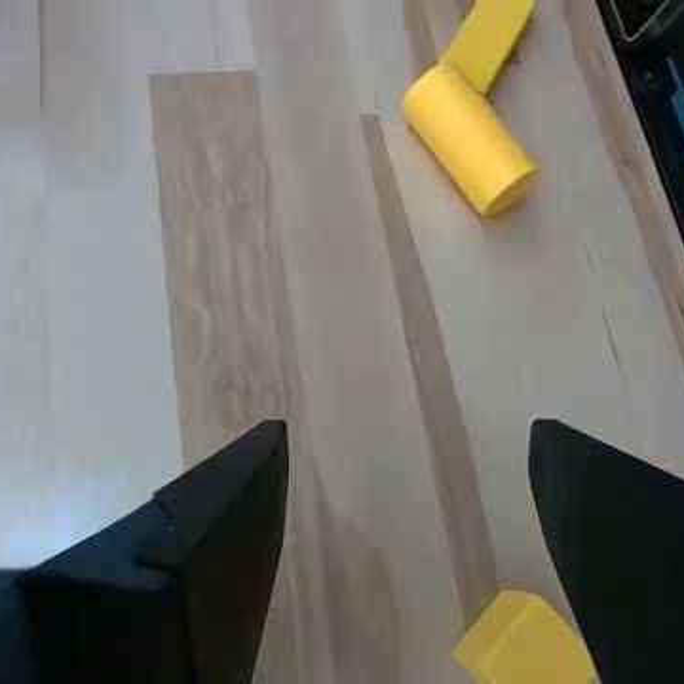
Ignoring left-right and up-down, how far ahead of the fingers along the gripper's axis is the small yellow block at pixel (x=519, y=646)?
0.047 metres

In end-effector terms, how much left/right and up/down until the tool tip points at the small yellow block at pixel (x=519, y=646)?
right 0.041 metres / down 0.093 metres

